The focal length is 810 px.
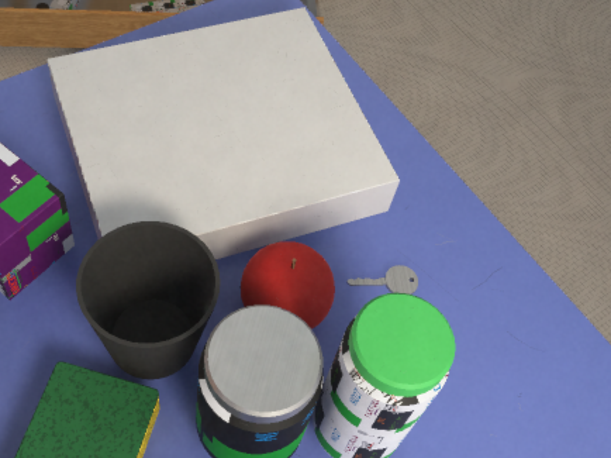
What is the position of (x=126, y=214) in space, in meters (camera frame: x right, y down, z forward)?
(-0.128, -0.010, 0.577)

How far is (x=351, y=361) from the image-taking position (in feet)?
1.480

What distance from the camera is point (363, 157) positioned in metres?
0.632

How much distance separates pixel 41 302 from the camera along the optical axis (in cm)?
58.2

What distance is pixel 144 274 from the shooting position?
0.566 m

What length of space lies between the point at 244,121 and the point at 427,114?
1.406m

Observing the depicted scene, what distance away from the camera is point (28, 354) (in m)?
0.560

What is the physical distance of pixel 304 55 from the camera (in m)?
0.681

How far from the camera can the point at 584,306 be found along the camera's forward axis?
175.8cm

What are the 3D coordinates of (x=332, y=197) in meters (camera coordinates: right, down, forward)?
(0.020, -0.023, 0.609)

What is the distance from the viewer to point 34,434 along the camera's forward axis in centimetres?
50.1

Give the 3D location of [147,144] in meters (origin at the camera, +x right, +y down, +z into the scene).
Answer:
(-0.120, -0.064, 0.612)

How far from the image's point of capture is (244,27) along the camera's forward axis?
0.689m
